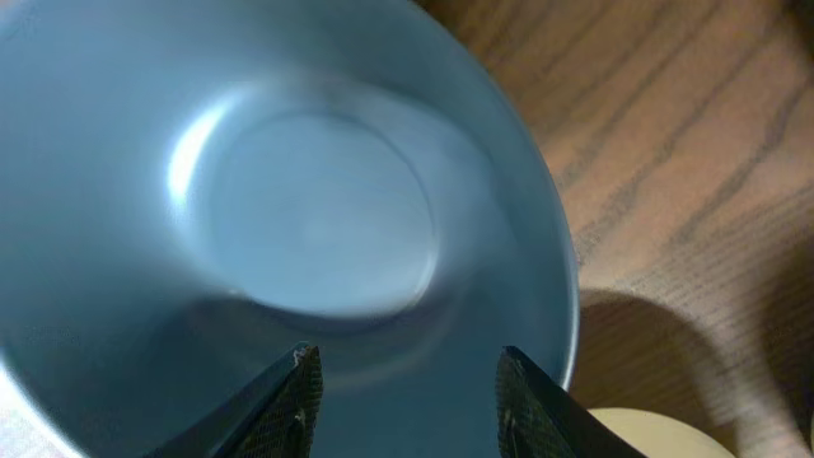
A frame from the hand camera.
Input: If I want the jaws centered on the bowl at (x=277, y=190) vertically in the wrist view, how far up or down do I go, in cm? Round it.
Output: 2 cm up.
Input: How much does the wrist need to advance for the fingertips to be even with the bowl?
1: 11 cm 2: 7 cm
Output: 2: 7 cm
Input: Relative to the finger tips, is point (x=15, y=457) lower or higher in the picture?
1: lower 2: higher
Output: 1: lower
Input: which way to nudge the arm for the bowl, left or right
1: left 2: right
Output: 1: left
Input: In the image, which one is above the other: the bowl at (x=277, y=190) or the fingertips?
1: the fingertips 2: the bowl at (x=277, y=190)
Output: 2: the bowl at (x=277, y=190)
